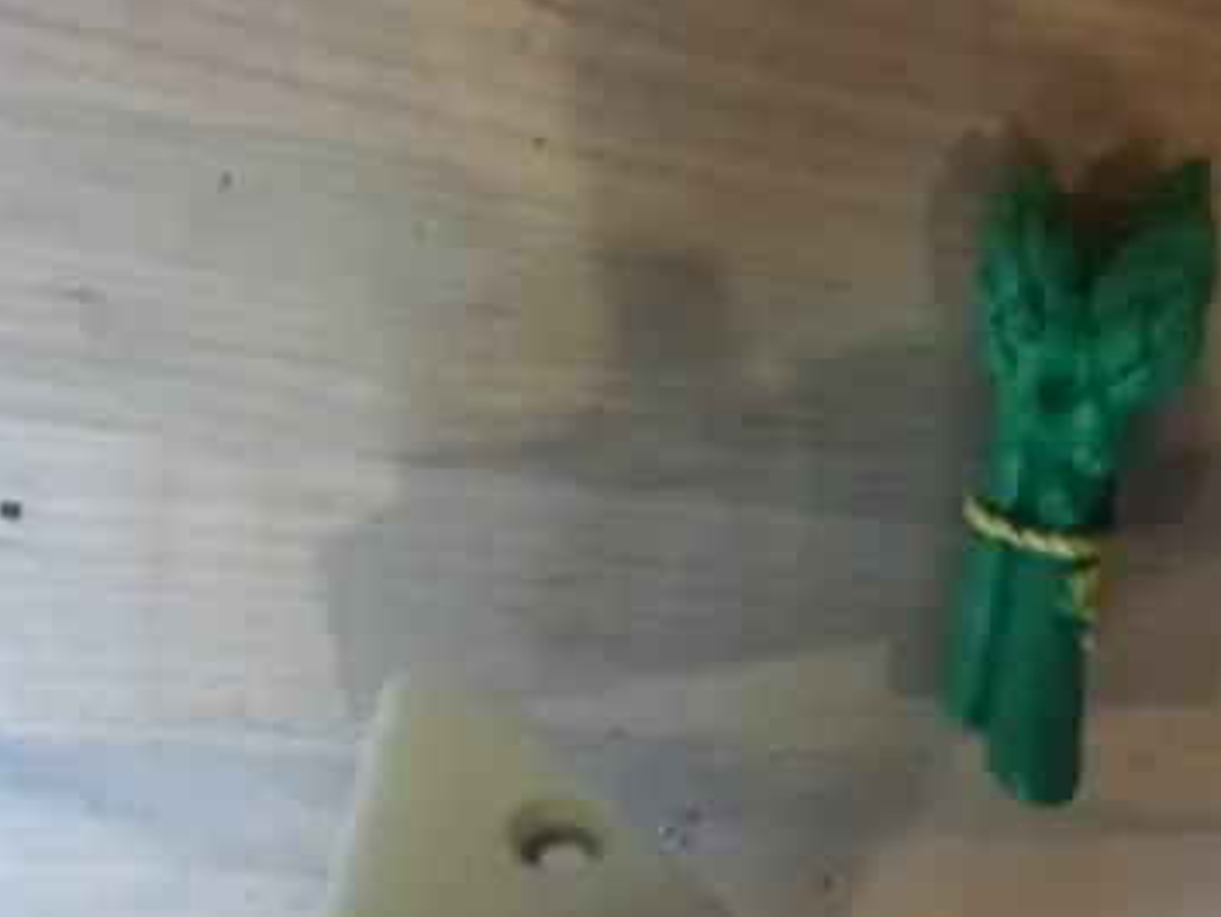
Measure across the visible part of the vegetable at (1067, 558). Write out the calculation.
Actual span ≈ 9.1 cm
Opposite edges: (1044, 806), (1100, 223)
Span in pixels = sqrt((1100 - 1044)^2 + (806 - 223)^2) = 586 px
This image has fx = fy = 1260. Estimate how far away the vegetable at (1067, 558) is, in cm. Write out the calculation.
Depth = focal length * actual span / span in pixels = 1260 * 9.1 / 586 = 19.6 cm
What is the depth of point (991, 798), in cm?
23.2
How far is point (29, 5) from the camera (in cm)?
14.4
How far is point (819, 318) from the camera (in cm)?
18.4
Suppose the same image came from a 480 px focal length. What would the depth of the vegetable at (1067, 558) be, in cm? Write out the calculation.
Depth = focal length * actual span / span in pixels = 480 * 9.1 / 586 = 7.5 cm
